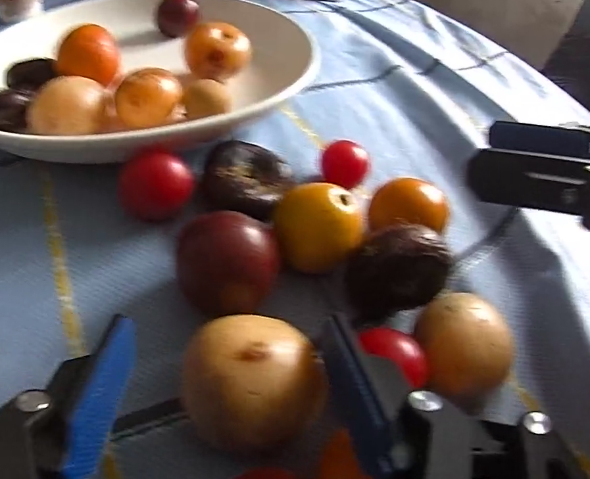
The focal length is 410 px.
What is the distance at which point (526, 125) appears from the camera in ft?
0.594

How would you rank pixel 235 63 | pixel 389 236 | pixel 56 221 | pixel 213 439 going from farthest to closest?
pixel 235 63
pixel 56 221
pixel 389 236
pixel 213 439

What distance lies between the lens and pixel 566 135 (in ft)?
0.556

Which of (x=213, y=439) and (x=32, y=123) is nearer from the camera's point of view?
(x=213, y=439)

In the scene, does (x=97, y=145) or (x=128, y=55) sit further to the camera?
(x=128, y=55)

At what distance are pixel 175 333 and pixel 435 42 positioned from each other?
0.430 metres

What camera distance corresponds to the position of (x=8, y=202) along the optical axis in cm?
17.0

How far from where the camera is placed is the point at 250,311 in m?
0.145

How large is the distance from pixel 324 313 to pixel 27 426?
0.123 metres

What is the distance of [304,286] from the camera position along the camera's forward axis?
17.0 centimetres

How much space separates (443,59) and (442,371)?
1.169 feet

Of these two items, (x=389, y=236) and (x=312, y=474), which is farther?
(x=389, y=236)

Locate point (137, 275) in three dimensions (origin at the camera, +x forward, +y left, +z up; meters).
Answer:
(0.159, 0.065, -0.016)

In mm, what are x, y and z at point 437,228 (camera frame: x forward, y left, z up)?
(169, -63, 4)

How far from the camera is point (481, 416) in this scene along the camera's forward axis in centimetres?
13.9

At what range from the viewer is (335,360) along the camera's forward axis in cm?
10.3

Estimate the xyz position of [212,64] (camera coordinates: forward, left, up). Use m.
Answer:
(0.230, 0.049, 0.108)

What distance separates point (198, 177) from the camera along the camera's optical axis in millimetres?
198

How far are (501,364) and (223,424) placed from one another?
10.0cm

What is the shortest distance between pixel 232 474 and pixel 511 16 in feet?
5.344

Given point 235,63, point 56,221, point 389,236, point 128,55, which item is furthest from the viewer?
point 128,55

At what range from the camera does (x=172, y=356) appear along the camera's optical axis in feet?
0.459

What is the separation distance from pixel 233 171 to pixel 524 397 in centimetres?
16.6
